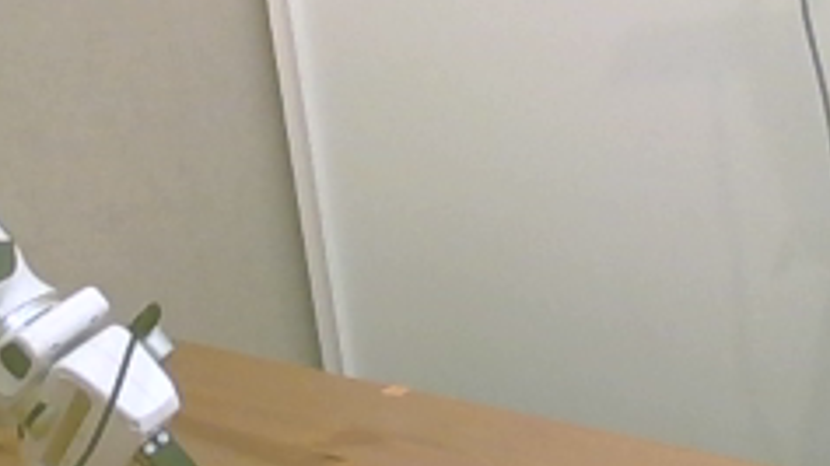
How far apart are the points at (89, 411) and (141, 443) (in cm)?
4.1
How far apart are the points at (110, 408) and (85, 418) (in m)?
0.040
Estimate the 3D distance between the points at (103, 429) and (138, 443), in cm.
2.5
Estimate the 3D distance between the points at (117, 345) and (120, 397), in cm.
3.7
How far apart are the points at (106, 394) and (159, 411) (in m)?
0.034
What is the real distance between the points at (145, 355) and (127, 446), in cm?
6.0
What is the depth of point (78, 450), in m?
0.921
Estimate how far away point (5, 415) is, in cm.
90.9
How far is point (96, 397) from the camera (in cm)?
86.7
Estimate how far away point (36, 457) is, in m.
0.978
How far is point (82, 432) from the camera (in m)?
0.905
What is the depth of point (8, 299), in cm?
91.1
